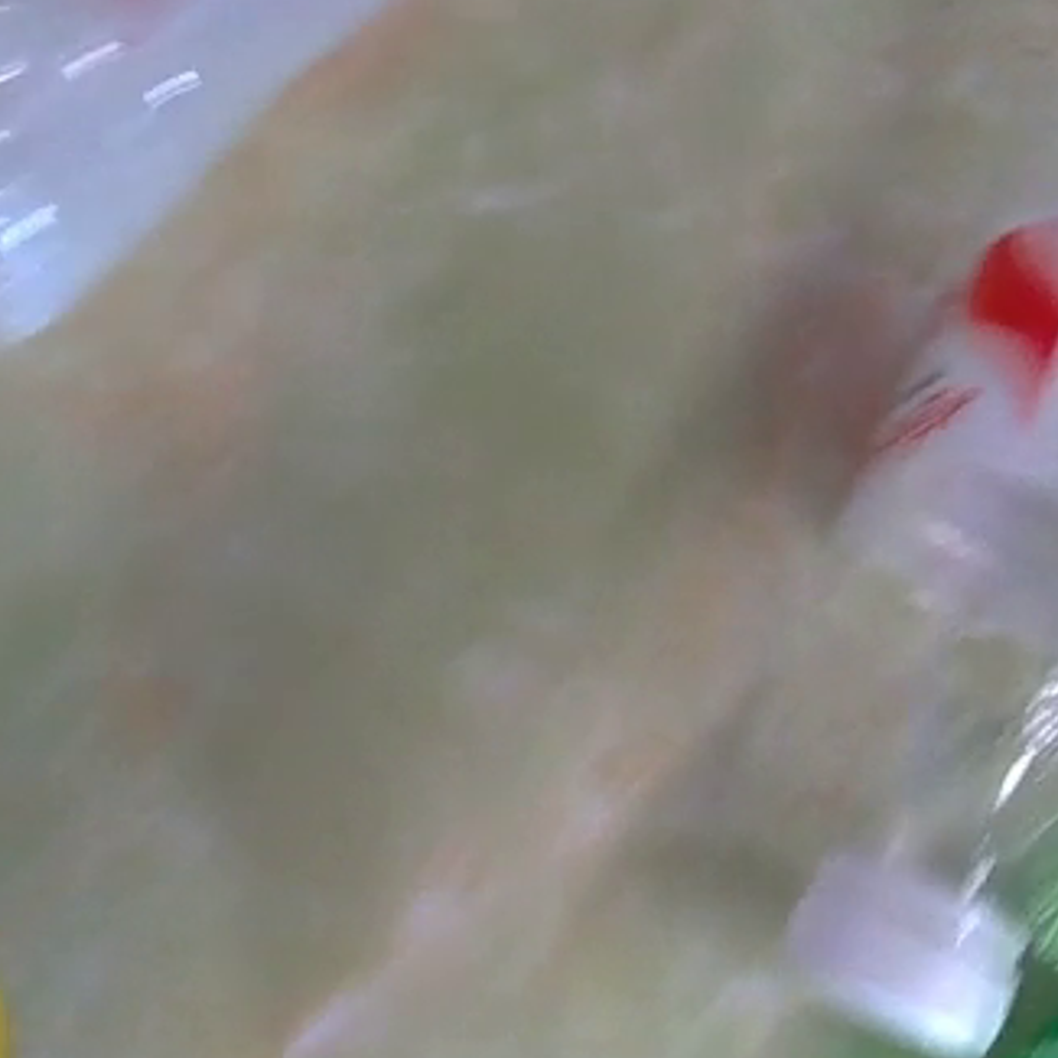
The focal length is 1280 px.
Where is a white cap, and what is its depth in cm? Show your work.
Location: (906, 958)
Endpoints: (802, 903), (1010, 1003)
Span in the image = √((1010 − 802)² + (1003 − 903)²) = 231 px
Actual span ≈ 3.1 cm
Depth = focal length × actual span ÷ span in the image = 1280 × 3.1 ÷ 231 = 17.2 cm
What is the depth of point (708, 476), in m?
0.230
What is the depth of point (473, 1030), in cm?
19.9
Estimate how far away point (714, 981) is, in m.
0.208
